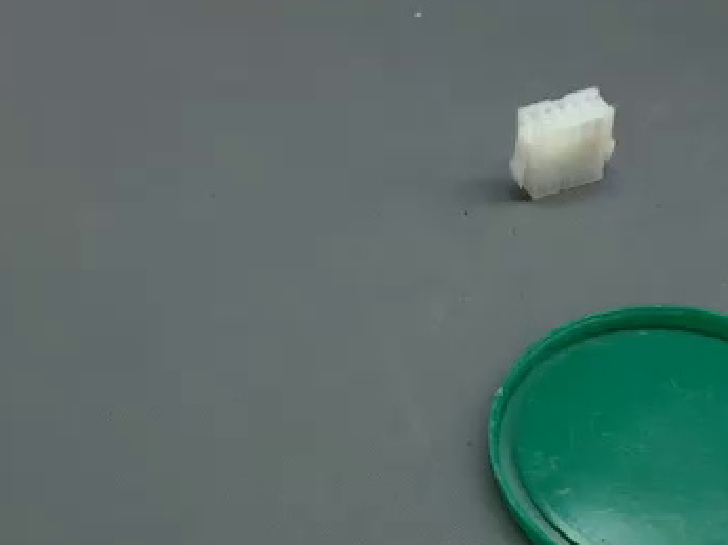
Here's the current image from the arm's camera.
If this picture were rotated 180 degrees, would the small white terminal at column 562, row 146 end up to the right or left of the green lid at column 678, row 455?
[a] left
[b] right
[b] right
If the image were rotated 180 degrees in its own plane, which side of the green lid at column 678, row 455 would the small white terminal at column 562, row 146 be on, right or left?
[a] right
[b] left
[a] right
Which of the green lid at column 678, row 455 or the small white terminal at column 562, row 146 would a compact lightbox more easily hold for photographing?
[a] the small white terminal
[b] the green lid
[a] the small white terminal
